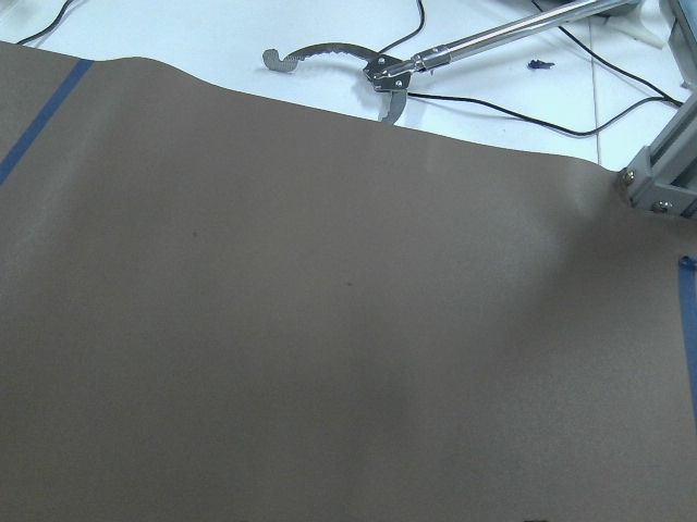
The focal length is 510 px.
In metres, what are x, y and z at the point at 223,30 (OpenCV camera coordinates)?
(-0.132, -0.247, 0.535)

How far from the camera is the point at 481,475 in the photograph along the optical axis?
0.228m

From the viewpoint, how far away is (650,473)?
0.234m

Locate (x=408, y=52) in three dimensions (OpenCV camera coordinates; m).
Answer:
(0.065, -0.228, 0.546)

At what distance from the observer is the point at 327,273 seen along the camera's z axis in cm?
27.4

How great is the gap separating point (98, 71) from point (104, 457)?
253 millimetres

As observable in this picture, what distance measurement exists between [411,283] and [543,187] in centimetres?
11.4

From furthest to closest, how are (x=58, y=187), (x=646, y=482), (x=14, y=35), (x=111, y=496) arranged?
1. (x=14, y=35)
2. (x=58, y=187)
3. (x=646, y=482)
4. (x=111, y=496)

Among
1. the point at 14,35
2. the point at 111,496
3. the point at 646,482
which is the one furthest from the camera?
the point at 14,35

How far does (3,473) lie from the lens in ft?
0.696

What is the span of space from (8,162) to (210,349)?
0.173 meters

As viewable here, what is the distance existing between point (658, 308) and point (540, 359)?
8.0 cm

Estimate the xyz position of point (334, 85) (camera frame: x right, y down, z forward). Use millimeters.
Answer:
(-14, -178, 504)

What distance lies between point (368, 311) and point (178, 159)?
0.491 feet

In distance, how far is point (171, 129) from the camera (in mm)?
318

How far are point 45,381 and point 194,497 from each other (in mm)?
89

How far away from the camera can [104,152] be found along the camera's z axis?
304mm

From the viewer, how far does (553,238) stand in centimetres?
29.8

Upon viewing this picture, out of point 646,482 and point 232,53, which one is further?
point 232,53

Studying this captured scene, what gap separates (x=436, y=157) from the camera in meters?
0.324

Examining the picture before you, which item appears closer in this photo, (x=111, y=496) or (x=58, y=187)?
(x=111, y=496)

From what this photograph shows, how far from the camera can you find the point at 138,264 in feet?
0.878

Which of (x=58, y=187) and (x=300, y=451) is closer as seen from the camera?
(x=300, y=451)
